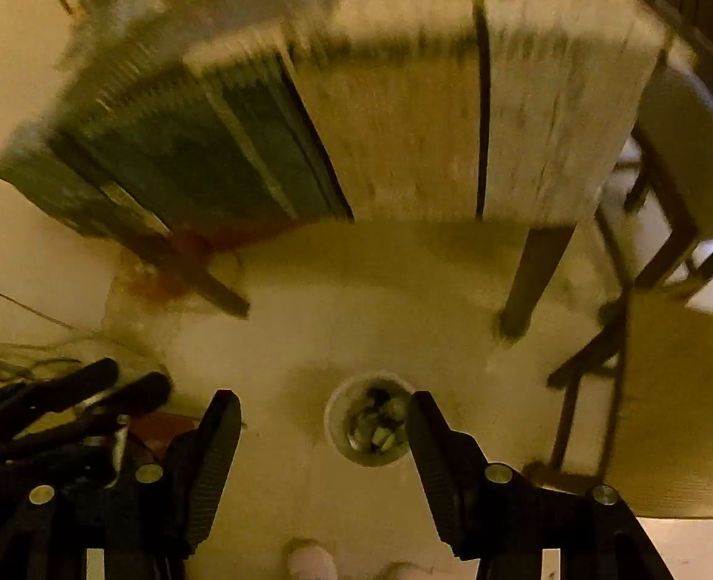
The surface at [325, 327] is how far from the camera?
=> 84.3 cm.
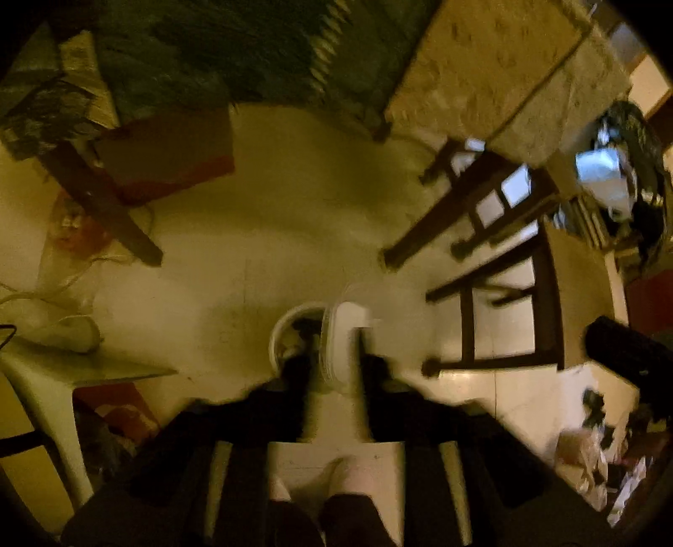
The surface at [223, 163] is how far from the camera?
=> 59.9 cm.
